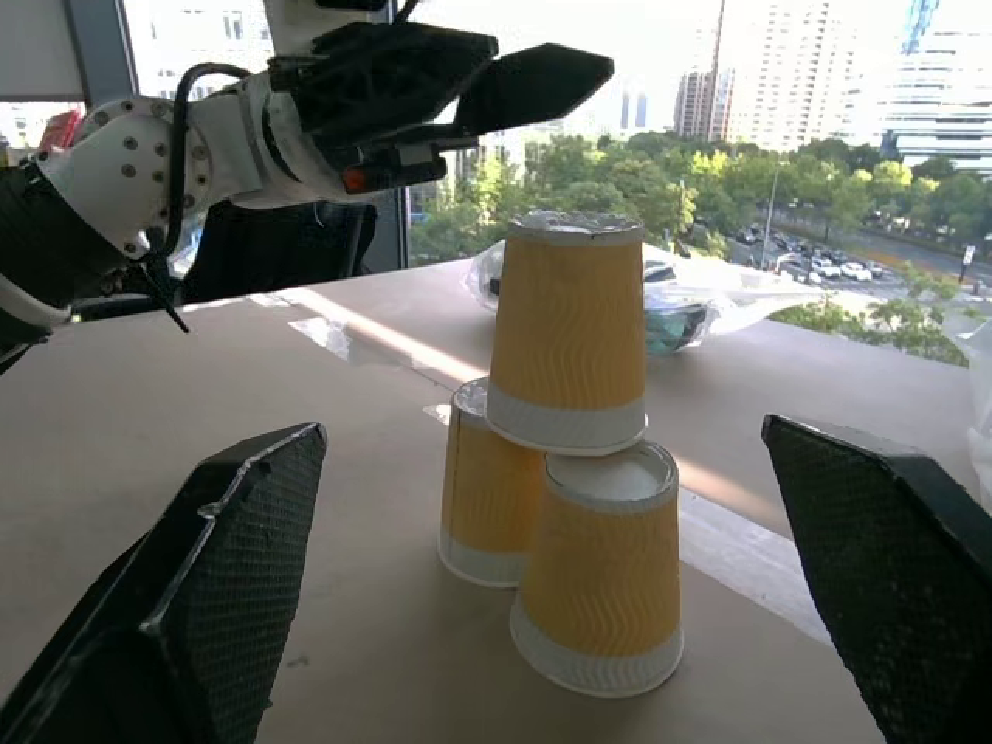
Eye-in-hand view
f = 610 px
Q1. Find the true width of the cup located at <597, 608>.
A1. 2.4 inches

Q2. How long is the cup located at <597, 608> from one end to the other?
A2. 3.5 inches

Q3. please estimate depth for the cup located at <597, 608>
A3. 9.2 inches

